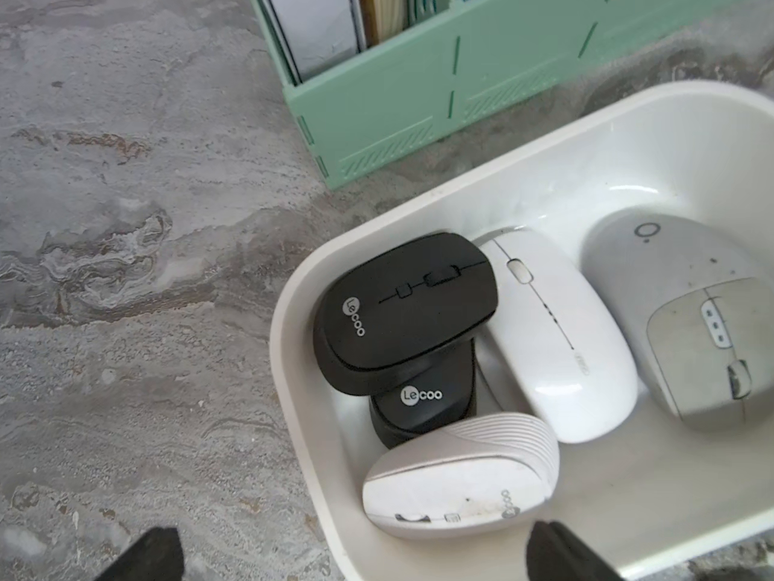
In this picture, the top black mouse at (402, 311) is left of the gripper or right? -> right
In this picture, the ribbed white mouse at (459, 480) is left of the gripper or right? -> right
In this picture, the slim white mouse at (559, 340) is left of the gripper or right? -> right
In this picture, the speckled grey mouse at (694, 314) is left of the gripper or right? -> right
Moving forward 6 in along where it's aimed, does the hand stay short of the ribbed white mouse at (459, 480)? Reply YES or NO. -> NO
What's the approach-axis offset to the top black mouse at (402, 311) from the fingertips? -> 10.7 cm
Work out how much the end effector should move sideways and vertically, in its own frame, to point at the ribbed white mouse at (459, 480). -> 4.6 cm to the right, 5.7 cm down
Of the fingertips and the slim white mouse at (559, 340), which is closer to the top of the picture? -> the slim white mouse at (559, 340)
